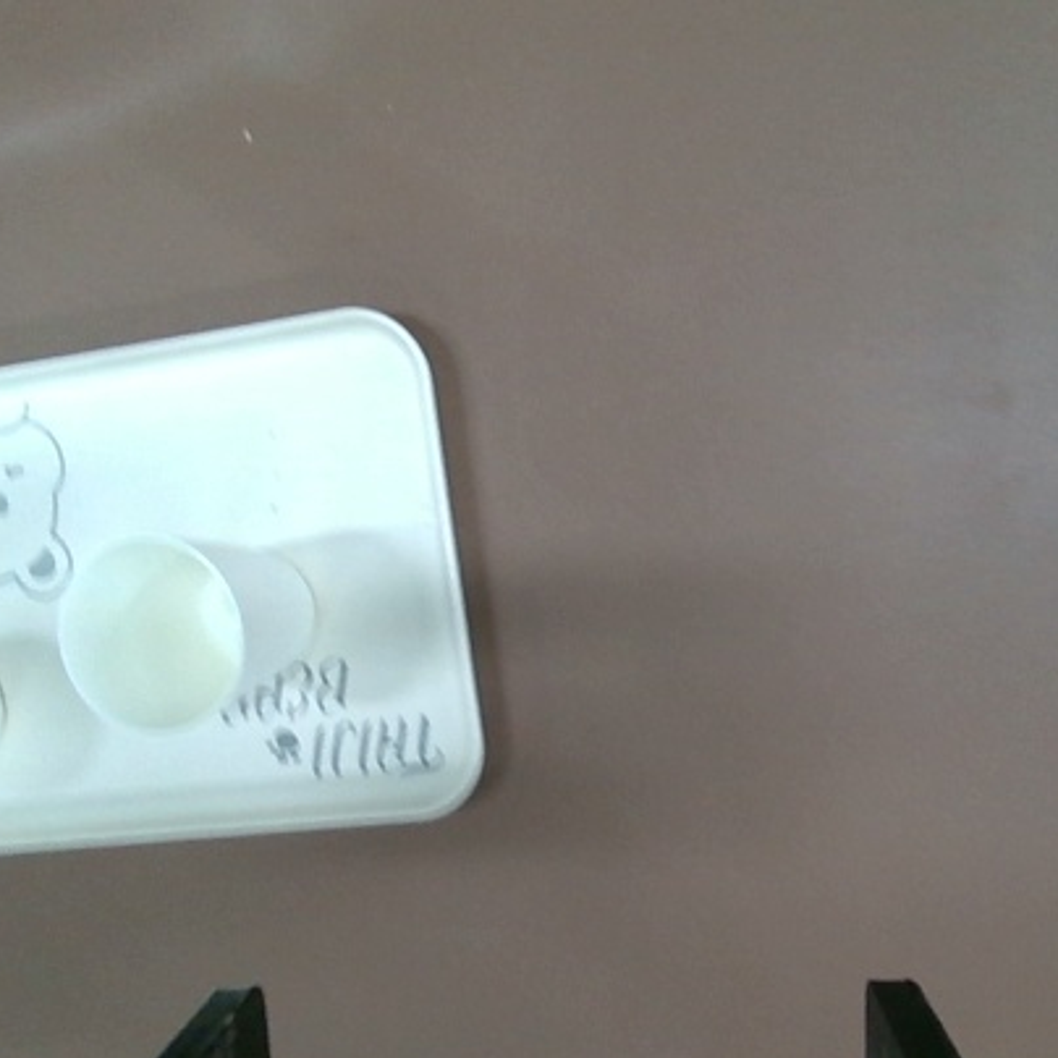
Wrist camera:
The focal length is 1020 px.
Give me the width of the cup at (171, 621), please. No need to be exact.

0.10m

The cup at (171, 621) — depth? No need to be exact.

0.41m

